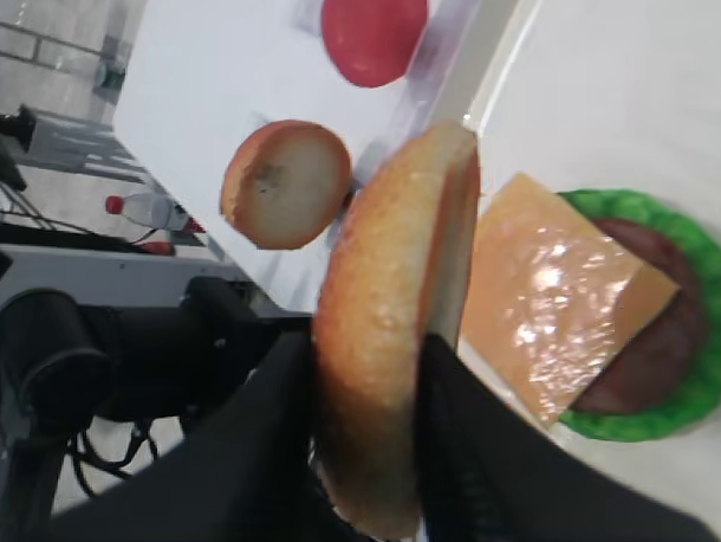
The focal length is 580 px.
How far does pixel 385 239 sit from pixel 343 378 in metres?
0.026

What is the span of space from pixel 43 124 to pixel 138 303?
1.248 feet

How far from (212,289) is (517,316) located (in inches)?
13.38

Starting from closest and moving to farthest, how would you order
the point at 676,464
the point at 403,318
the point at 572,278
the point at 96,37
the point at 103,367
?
the point at 403,318 < the point at 572,278 < the point at 676,464 < the point at 103,367 < the point at 96,37

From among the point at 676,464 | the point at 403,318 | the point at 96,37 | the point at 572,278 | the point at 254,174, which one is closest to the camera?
the point at 403,318

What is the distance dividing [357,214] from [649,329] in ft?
0.593

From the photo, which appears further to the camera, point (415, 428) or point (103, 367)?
point (103, 367)

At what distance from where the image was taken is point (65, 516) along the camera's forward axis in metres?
0.060

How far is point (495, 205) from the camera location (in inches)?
11.07

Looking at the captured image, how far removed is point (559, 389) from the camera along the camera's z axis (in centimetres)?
25.4

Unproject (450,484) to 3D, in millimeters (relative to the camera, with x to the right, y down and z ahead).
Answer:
(12, 29, 81)

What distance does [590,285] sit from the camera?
0.247 meters

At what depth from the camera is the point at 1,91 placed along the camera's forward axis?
2540 millimetres

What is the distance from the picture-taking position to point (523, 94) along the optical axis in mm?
333

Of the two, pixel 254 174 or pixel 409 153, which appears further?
pixel 254 174

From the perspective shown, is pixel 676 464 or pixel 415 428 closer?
pixel 415 428

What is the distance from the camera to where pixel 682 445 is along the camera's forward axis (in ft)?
0.913

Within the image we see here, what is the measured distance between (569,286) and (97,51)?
9.149 ft

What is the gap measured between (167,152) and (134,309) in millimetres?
198

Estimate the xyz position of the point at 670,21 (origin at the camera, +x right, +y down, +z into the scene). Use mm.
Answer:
(153, -123, 282)

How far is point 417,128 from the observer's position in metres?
0.363

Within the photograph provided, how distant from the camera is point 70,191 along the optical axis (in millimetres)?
2980

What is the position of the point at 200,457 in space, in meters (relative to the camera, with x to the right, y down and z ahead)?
(-0.020, 0.024, 0.074)
